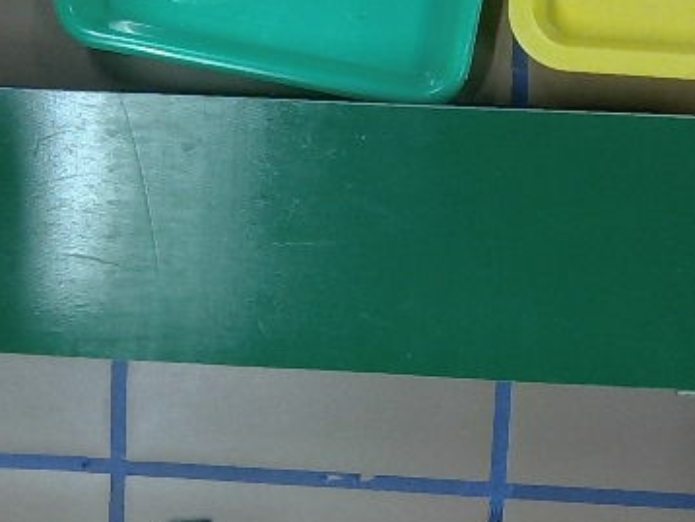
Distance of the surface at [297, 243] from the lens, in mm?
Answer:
approx. 500 mm
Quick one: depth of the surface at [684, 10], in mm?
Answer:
approx. 523 mm
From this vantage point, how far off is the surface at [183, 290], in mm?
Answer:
approx. 511 mm
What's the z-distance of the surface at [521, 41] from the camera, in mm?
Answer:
approx. 511 mm
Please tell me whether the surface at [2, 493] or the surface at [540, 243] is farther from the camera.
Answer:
the surface at [2, 493]
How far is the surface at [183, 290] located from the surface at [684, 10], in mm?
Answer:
approx. 337 mm
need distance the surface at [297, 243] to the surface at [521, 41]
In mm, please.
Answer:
approx. 173 mm
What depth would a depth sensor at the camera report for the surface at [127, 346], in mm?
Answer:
approx. 518 mm
